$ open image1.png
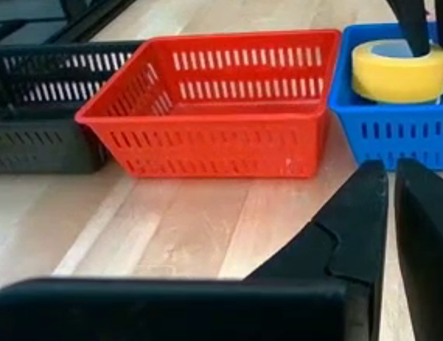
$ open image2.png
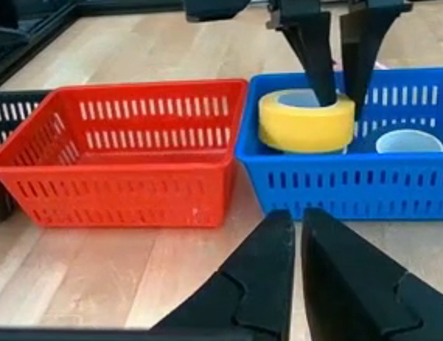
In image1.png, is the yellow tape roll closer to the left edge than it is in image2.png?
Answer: No
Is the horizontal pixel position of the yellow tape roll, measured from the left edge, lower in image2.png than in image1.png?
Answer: Yes
